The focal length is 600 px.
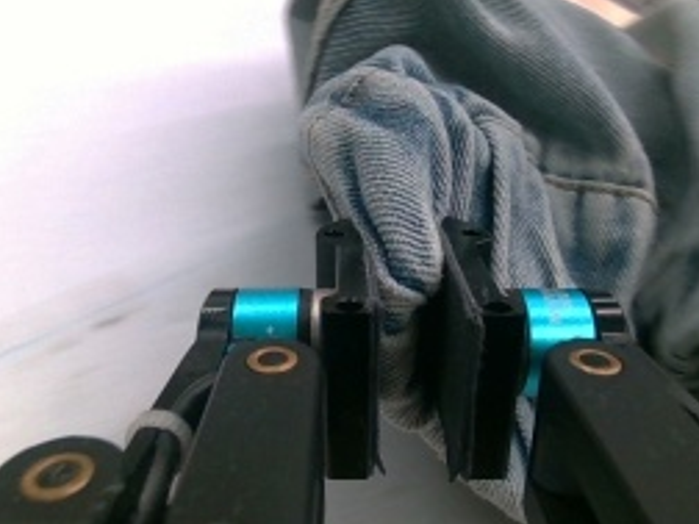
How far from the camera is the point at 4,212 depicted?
0.582 feet

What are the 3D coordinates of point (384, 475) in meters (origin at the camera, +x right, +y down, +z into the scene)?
(0.009, 0.054, 0.152)

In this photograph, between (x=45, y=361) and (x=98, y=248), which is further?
(x=98, y=248)

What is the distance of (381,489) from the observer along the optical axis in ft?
0.490

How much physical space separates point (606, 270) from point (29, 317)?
0.488ft

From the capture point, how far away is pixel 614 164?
15.2 cm

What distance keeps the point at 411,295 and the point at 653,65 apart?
0.476ft

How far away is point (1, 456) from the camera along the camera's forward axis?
0.131 meters

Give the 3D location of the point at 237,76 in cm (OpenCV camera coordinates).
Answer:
(-4.9, -8.1, 26.2)

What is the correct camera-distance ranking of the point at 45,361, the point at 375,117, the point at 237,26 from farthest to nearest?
the point at 237,26, the point at 45,361, the point at 375,117

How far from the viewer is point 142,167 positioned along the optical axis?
20.6 cm

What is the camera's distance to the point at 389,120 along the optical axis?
12.3cm

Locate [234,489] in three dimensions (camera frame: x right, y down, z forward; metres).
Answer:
(-0.010, 0.020, 0.054)

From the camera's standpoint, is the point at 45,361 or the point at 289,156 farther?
the point at 289,156

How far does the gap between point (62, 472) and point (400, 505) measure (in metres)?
0.107

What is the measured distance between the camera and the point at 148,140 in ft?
0.712

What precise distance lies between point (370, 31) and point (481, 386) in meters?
0.094

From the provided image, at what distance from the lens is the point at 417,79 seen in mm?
141

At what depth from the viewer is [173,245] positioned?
7.33 inches

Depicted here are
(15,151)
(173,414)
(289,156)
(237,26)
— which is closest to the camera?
(173,414)

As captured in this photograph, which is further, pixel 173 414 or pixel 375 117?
pixel 375 117

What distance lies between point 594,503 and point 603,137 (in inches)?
4.44

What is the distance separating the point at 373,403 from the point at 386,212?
3.6cm
